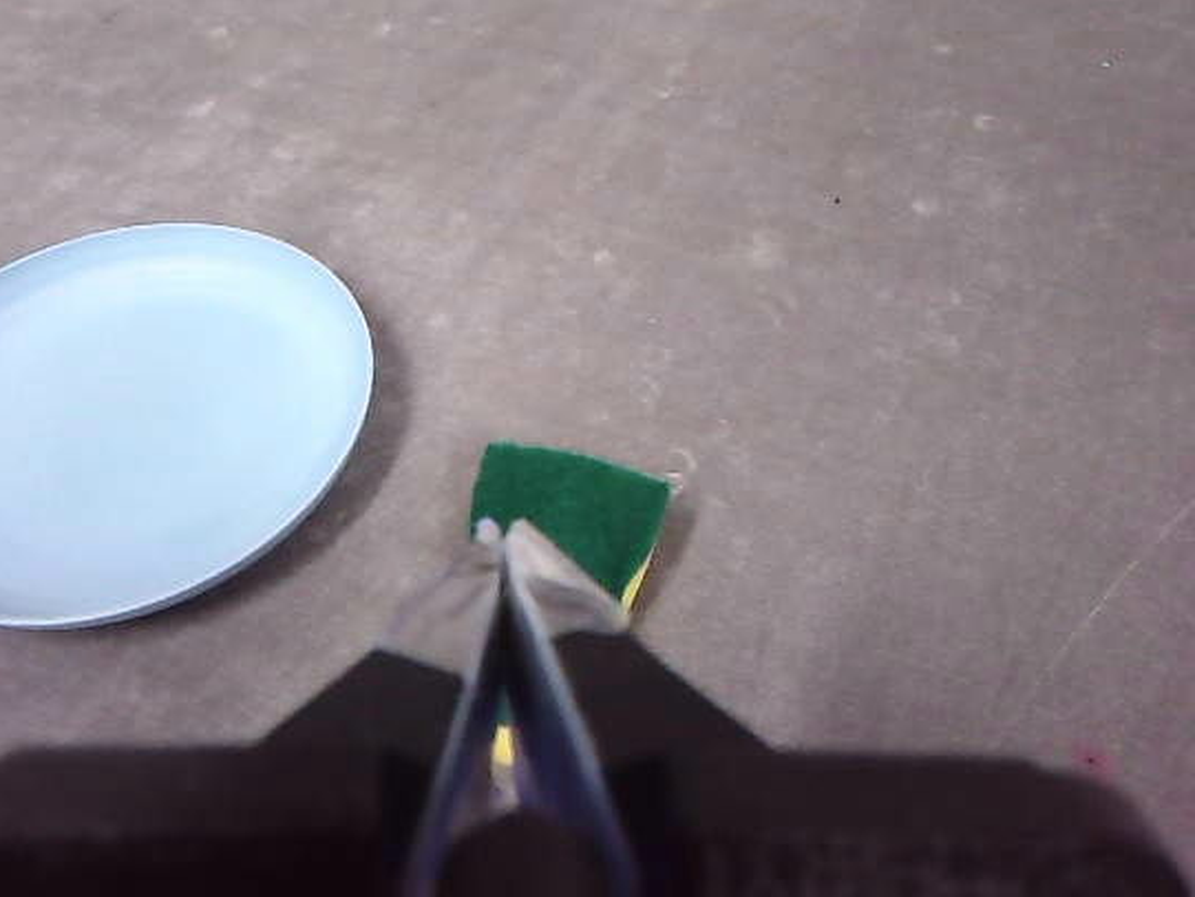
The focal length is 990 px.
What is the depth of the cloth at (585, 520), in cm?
34.4
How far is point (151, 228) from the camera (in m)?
0.46
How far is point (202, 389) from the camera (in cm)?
41.4
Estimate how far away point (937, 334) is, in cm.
43.2
